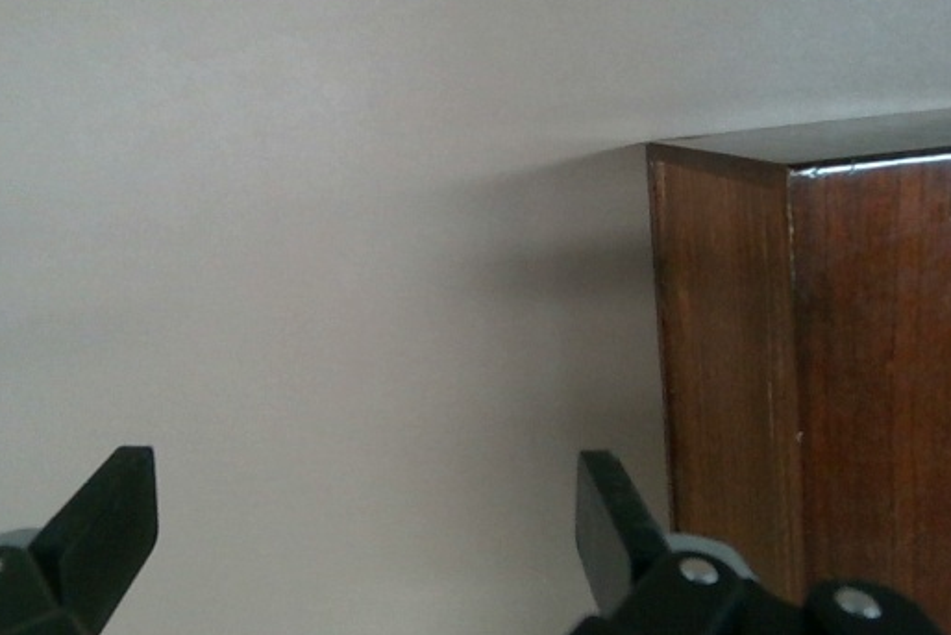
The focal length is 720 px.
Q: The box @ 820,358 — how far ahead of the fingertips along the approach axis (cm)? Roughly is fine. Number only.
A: 13
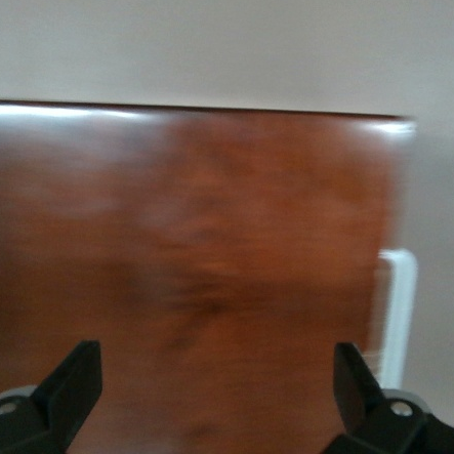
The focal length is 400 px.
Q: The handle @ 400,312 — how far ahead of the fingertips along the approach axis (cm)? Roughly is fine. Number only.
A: 29
